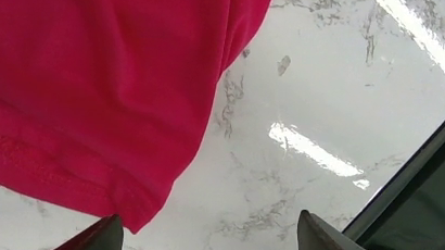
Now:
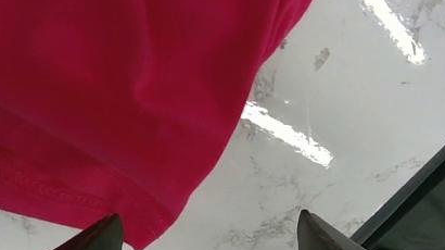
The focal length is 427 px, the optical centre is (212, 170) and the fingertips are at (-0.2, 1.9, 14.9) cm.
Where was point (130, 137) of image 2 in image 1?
[119, 132]
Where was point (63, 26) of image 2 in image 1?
[59, 43]
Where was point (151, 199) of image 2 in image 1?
[141, 186]
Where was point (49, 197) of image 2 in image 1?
[58, 183]
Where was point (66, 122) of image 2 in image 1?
[66, 118]
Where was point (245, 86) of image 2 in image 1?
[210, 88]
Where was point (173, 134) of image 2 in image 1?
[154, 130]
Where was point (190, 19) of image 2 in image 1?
[158, 35]
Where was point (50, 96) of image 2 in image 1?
[53, 98]
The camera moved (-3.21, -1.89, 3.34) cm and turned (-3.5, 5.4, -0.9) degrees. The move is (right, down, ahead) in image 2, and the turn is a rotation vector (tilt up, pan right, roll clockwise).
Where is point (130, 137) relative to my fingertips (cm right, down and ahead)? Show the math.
Same point in image 1: (119, 132)
Lens distortion: small
With the camera's turn undone = (119, 132) rotated by (3.5, -5.4, 0.9) degrees = (76, 102)
Disparity in x = 76 - 130 = -54 px
Pixels from centre = 76 - 212 = -136 px
Depth = (focal length * move right - pixels from centre * move ahead) / disparity = (427 * (-3.21) - (-136) * 3.34) / (-54) = (-1370.67 - (-454.24)) / (-54) = -916.43 / (-54) = 17.0 cm
Right of the camera = (x - centre x) * depth / focal length = (130 - 212) * 17.0 / 427 = -3.3 cm
Down from the camera = (y - centre y) * depth / focal length = (137 - 170) * 17.0 / 427 = -1.3 cm
Offset = (right, down, depth) - fingertips = (-3.3, -1.3, 17.0) - (-0.2, 1.9, 14.9) = (-3.1, -3.2, 2.1) cm
Would the fingertips close on that exact spot? no
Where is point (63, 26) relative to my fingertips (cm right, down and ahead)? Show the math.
Same point in image 1: (59, 43)
Lens distortion: small
With the camera's turn undone = (59, 43) rotated by (3.5, -5.4, 0.9) degrees = (10, 5)
Disparity in x = 10 - 63 = -53 px
Pixels from centre = 10 - 212 = -202 px
Depth = (focal length * move right - pixels from centre * move ahead) / disparity = (427 * (-3.21) - (-202) * 3.34) / (-53) = (-1370.67 - (-674.68)) / (-53) = -695.99 / (-53) = 13.1 cm
Right of the camera = (x - centre x) * depth / focal length = (63 - 212) * 13.1 / 427 = -4.6 cm
Down from the camera = (y - centre y) * depth / focal length = (26 - 170) * 13.1 / 427 = -4.4 cm
Offset = (right, down, depth) - fingertips = (-4.6, -4.4, 13.1) - (-0.2, 1.9, 14.9) = (-4.4, -6.3, -1.8) cm
Would the fingertips close on that exact spot? no
